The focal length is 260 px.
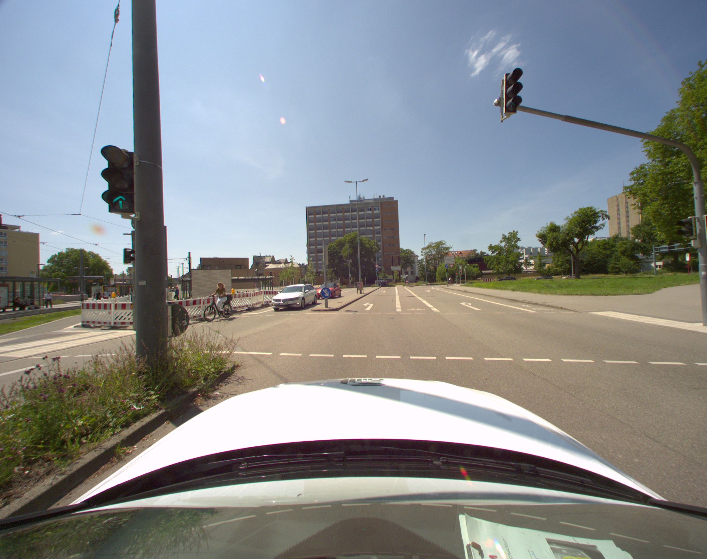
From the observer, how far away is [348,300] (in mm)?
19010

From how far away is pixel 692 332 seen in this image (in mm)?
7112

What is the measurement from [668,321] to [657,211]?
77.4 ft

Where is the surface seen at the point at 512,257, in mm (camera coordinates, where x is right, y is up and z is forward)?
(45599, 5904, 78395)

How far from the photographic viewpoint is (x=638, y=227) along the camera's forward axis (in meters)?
79.1

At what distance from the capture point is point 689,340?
6.20 m

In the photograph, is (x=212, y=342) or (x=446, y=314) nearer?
(x=212, y=342)

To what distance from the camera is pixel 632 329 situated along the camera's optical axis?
24.6 ft

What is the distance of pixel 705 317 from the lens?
28.3 feet

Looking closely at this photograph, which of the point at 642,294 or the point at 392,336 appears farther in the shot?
the point at 642,294

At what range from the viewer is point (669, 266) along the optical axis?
233 feet

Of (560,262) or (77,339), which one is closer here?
(77,339)

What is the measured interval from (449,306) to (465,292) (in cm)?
1483

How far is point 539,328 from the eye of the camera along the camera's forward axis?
7.98m

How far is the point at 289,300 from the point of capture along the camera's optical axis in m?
15.5

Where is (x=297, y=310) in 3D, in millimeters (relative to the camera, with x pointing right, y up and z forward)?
(-3525, -1841, 15339)

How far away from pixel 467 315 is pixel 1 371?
13318 mm

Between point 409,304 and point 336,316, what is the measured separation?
20.0 ft

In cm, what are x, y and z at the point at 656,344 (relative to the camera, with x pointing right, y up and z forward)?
(660, -146, 586)

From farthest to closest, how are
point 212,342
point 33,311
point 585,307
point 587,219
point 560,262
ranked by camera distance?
point 560,262, point 587,219, point 33,311, point 585,307, point 212,342

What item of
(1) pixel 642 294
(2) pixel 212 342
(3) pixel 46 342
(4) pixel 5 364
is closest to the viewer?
(2) pixel 212 342

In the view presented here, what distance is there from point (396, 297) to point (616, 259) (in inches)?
3552

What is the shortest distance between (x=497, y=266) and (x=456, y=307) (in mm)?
74551
